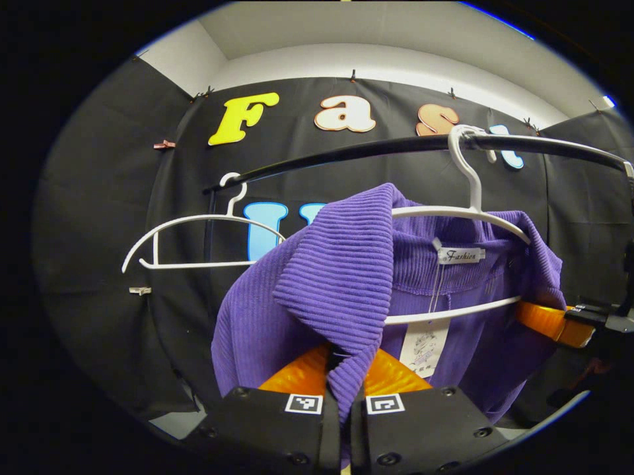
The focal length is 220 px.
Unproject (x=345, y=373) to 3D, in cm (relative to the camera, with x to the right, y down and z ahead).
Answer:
(1.1, 7.2, 7.8)

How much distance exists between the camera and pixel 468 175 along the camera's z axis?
13.2cm

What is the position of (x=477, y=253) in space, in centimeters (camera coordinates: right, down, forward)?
(14.2, 1.6, 14.8)

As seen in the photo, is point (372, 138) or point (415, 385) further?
point (372, 138)

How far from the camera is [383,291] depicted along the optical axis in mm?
86

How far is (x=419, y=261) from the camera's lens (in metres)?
0.147

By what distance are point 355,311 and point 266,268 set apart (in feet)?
0.239

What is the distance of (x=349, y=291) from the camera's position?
0.289 feet

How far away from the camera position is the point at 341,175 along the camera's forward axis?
673mm

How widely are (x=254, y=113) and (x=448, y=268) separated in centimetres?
95.5

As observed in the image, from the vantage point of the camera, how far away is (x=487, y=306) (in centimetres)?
14.8

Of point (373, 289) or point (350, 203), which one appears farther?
point (350, 203)

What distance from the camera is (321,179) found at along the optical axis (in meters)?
0.681

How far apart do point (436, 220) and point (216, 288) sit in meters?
0.773

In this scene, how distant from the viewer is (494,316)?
15.7 cm

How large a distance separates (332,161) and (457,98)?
1.026m

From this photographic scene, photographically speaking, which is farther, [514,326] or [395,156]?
[395,156]

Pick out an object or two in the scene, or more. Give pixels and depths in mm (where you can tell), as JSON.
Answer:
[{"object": "black rail", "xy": [424, 144], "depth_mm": 159}, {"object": "loaded hanger", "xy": [471, 214]}]
